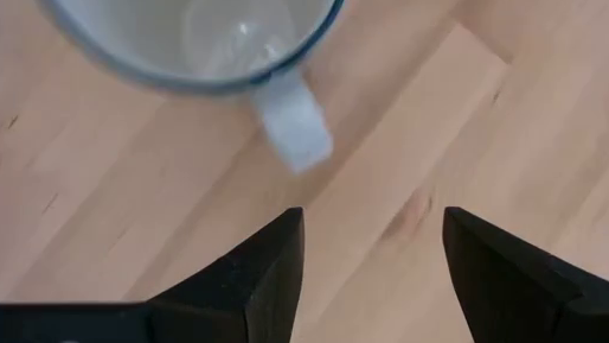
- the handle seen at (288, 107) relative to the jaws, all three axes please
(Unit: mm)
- left 27 millimetres, up 29 millimetres and forward 17 millimetres
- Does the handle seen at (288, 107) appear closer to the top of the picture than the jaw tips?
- yes
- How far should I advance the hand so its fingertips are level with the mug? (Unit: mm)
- 119 millimetres
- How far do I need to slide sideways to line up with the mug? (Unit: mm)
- left 85 millimetres
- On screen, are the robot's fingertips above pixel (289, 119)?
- no
